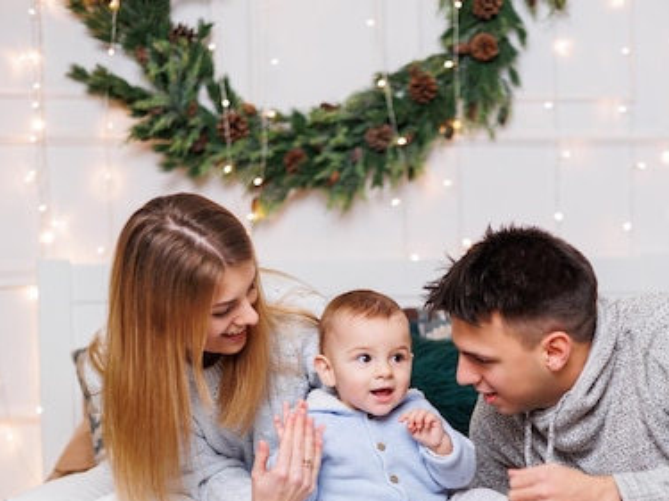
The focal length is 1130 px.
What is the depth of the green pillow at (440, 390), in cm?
237.5
